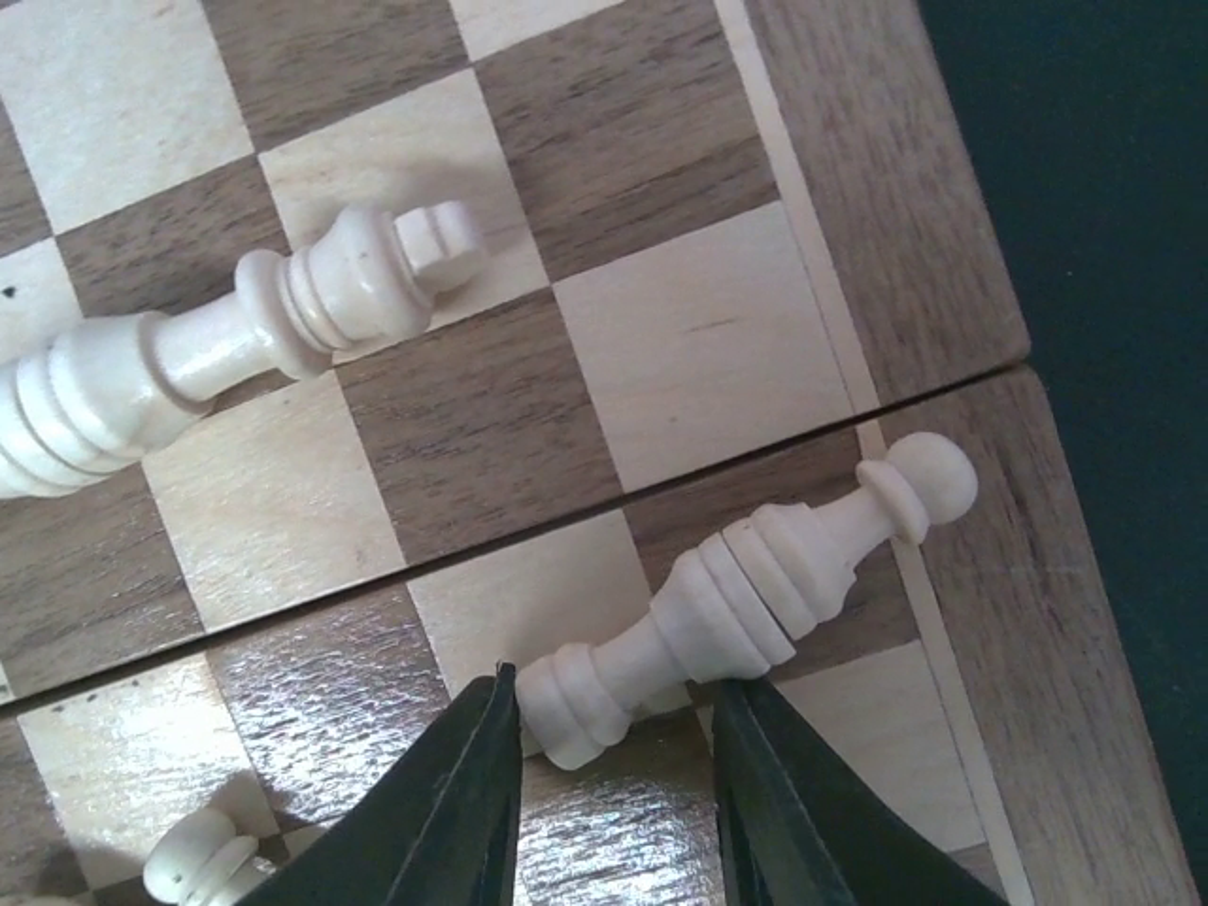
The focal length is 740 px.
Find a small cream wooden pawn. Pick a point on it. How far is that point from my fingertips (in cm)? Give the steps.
Where the fingertips would meet: at (617, 712), depth ≈ 9.6 cm
Small cream wooden pawn: at (774, 574), depth ≈ 8.4 cm
Ahead = object depth − fingertip depth = 8.4 − 9.6 = -1.2 cm
Right of the fingertips ≈ 1.7 cm
Down from the fingertips ≈ -2.0 cm
Distance = √(ahead² + right² + down²) = √((-1.2)² + 1.7² + (-2.0)²) = 2.9 cm
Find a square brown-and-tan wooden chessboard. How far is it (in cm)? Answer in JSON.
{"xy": [723, 197], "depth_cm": 9.2}
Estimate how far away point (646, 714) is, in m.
0.098
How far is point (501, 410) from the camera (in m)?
0.096
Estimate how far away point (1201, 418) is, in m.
0.113
